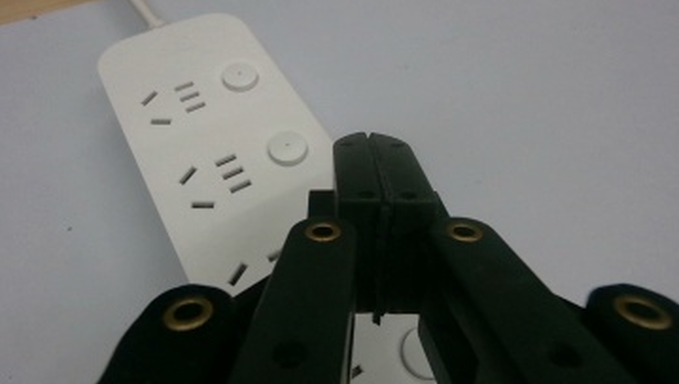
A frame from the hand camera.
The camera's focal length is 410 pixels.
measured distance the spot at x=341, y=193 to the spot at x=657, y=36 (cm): 28
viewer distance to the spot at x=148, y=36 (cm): 18
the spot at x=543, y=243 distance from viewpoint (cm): 18
